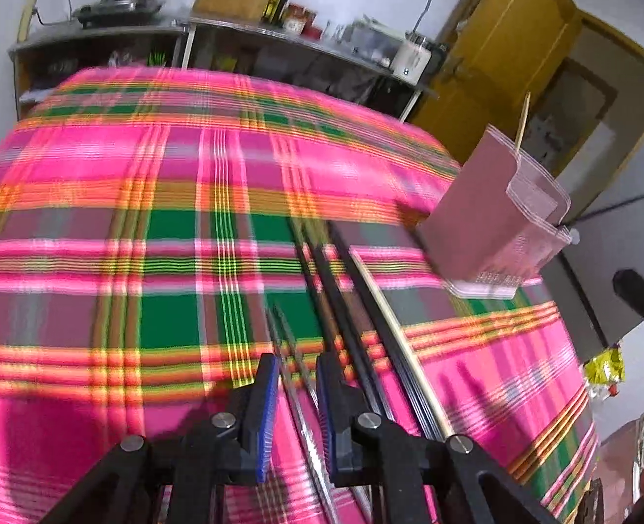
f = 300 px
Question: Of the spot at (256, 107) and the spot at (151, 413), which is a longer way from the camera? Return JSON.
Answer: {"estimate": "spot at (256, 107)"}

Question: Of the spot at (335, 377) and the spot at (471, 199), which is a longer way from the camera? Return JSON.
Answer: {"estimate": "spot at (471, 199)"}

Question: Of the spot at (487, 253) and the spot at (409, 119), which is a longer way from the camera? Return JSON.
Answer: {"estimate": "spot at (409, 119)"}

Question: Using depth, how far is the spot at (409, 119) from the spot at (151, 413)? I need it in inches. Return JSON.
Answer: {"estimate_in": 65.9}

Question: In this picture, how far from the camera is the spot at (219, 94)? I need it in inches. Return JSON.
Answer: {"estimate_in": 14.5}

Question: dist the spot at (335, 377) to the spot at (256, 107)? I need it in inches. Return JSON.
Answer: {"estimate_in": 15.1}

